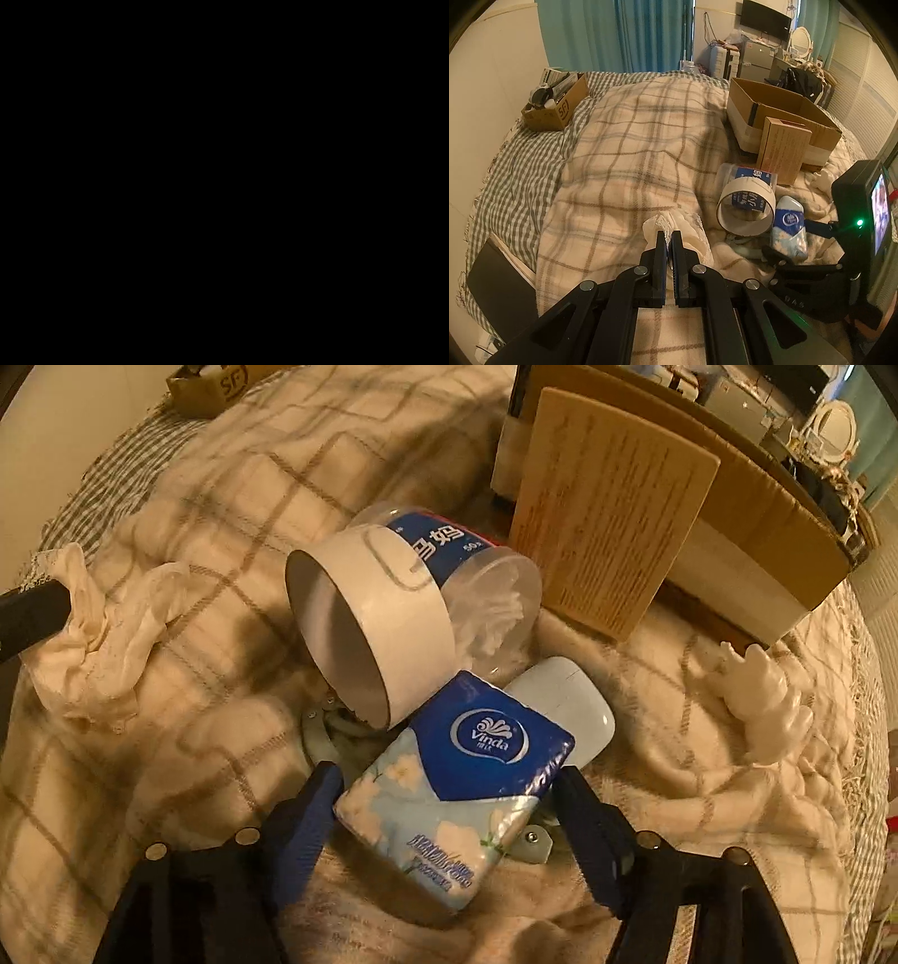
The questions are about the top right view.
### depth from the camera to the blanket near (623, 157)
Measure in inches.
9 inches

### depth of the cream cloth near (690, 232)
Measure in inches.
5 inches

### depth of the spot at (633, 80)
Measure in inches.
18 inches

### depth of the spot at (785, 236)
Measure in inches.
7 inches

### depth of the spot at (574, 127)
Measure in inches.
15 inches

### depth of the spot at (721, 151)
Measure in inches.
11 inches

